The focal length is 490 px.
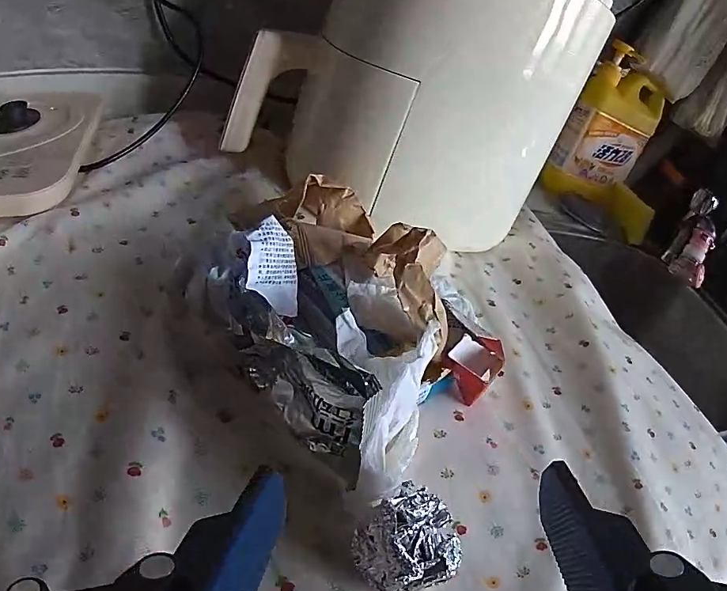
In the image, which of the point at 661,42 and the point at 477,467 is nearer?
the point at 477,467

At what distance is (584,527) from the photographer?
0.078 metres

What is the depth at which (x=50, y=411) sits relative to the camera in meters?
0.193

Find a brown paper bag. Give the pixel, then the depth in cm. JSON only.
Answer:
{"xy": [402, 269], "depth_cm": 23.5}

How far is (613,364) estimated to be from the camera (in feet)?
1.076

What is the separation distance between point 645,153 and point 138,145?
71.8 centimetres

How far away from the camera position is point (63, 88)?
1.356ft

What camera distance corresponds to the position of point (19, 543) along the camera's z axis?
0.461 feet

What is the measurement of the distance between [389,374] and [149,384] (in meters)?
0.116

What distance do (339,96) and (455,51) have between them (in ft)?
0.287

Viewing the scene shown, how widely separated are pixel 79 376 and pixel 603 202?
0.693m

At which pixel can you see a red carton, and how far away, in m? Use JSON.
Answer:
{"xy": [472, 362], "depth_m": 0.245}

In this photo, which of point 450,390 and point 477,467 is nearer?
point 477,467

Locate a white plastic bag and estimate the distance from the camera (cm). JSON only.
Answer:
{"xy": [387, 395], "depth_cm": 18.7}

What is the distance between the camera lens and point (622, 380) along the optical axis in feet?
1.044

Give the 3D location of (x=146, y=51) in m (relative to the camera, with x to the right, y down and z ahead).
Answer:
(-0.234, -0.264, 0.436)

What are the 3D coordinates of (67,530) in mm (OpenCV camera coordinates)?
(-123, 90, 153)

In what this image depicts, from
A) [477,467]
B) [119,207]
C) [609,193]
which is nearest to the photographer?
[477,467]

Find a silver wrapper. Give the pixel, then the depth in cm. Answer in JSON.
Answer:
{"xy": [300, 386], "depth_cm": 19.0}

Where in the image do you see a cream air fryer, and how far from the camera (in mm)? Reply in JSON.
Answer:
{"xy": [448, 101], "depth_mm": 311}

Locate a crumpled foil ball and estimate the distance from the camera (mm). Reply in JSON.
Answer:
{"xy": [406, 545], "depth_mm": 162}

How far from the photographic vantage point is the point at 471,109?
1.041 ft

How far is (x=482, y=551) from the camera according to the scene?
202 millimetres
